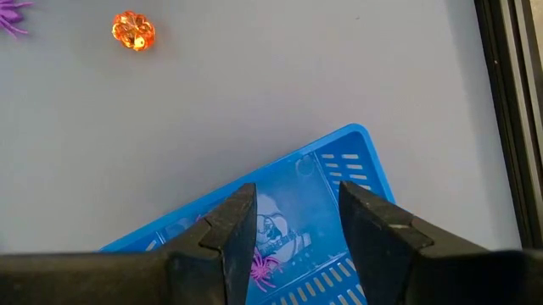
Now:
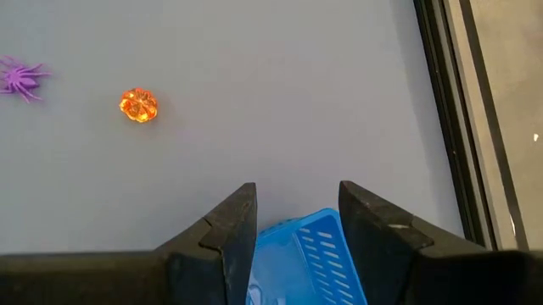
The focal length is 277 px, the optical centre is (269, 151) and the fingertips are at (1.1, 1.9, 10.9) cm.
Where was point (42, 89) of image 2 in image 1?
[29, 22]
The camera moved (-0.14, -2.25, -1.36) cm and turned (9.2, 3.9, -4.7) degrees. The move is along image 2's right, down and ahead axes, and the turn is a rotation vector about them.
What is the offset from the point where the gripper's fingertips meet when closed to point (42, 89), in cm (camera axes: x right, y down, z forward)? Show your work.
In image 1: (29, 22)
Lens distortion: small
Without the rotation = (29, 22) rotated by (-9.2, -3.9, 4.7) degrees = (21, 47)
Disparity in y = 47 − 89 = -42 px
Pixels from centre = 47 − 151 = -104 px
Depth = (focal length × move down − pixels from centre × move ahead) / disparity = (277 × (-2.25) − (-104) × (-1.36)) / (-42) = (-623.25 − 141.44) / (-42) = -764.69 / (-42) = 18.2 cm
Right of the camera ≈ -15.1 cm
Down from the camera ≈ -4.1 cm
From the fingertips = (right, down, depth) − fingertips = (-15.1, -4.1, 18.2) − (1.1, 1.9, 10.9) = (-16.2, -6.0, 7.3) cm
If I closed now, would that point be between the fingertips? no
